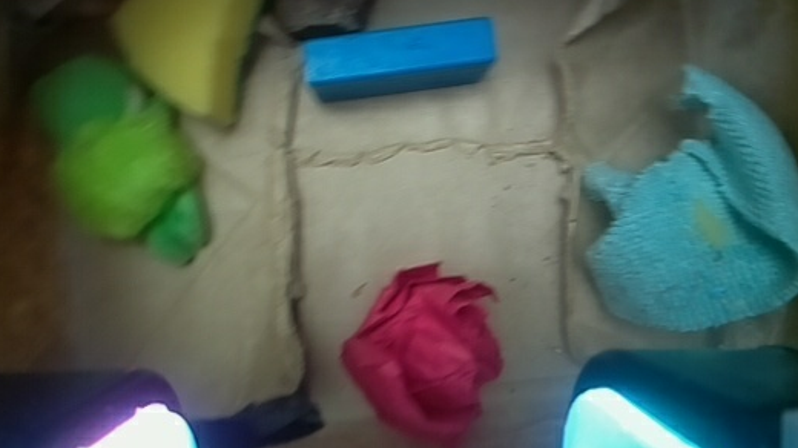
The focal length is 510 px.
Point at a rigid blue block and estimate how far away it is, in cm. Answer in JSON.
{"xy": [399, 57], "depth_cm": 15.6}
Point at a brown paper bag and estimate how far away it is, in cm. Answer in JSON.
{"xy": [660, 32], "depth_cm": 17.2}
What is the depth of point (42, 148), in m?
0.173
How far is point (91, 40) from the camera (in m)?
0.178
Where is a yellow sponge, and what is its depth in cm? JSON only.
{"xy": [192, 9], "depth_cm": 14.7}
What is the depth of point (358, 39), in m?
0.156
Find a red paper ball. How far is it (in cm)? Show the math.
Location: (425, 352)
Opposite edges: (384, 423), (473, 281)
Size in pixels = sqrt((473 - 384)**2 + (423 - 281)**2) = 168 px
Real size ~ 5.0 cm
Depth = focal length * real size / size in pixels = 510 * 5.0 / 168 = 15.2 cm
